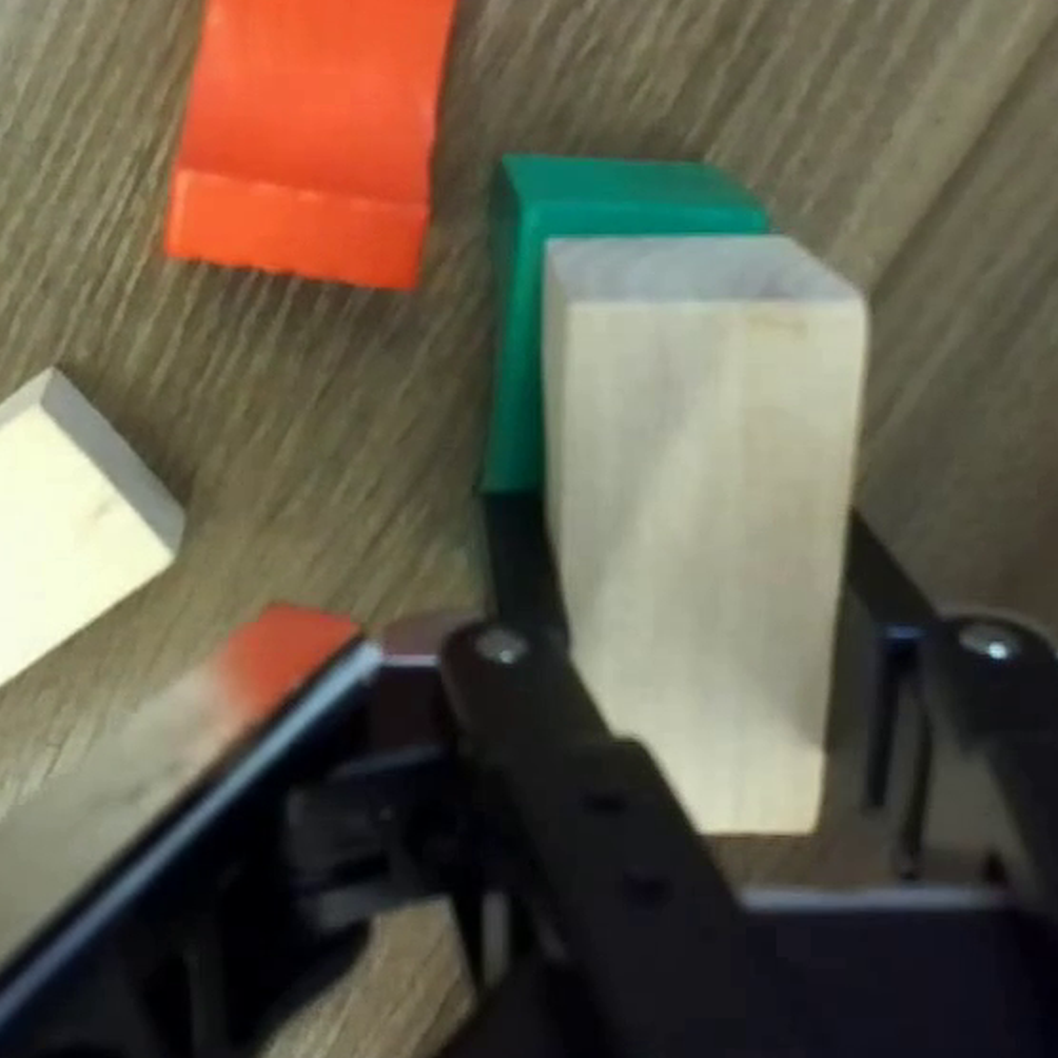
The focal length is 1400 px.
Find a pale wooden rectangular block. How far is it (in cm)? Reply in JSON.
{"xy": [708, 501], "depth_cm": 14.9}
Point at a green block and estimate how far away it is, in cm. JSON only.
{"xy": [632, 196], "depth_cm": 17.1}
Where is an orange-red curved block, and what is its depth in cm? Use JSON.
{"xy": [328, 25], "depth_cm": 16.7}
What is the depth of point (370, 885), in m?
0.123
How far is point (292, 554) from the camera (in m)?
0.208
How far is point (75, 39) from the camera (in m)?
0.178
